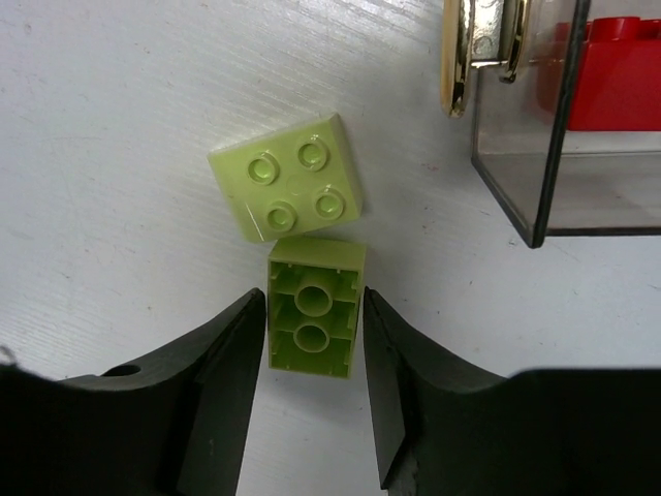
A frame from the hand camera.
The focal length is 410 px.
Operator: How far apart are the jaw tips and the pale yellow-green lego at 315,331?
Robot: 0.5in from the fingertips.
